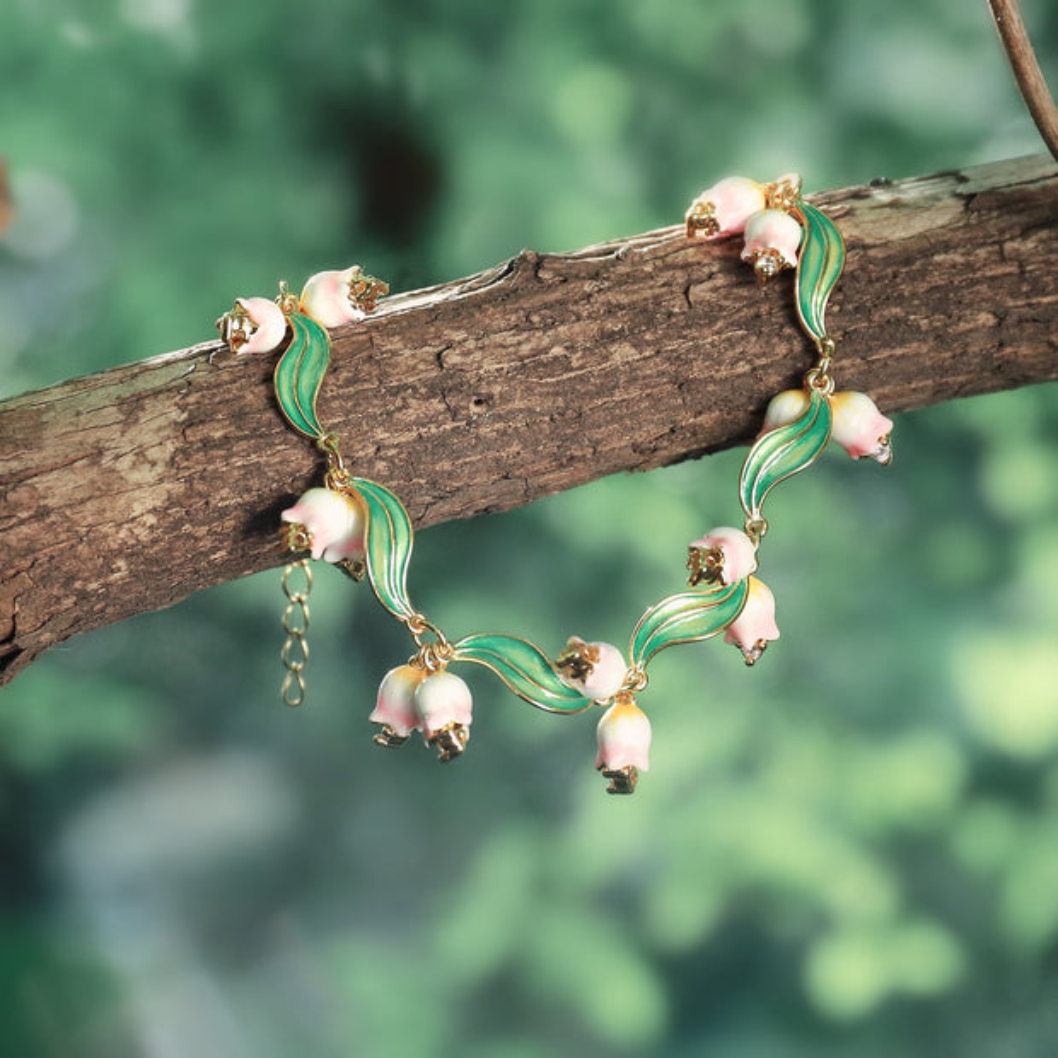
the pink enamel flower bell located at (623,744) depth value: 26 cm.
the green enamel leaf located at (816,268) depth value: 27 cm.
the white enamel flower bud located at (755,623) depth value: 27 cm.
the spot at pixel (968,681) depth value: 37 cm.
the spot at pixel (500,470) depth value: 26 cm.
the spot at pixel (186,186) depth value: 35 cm.
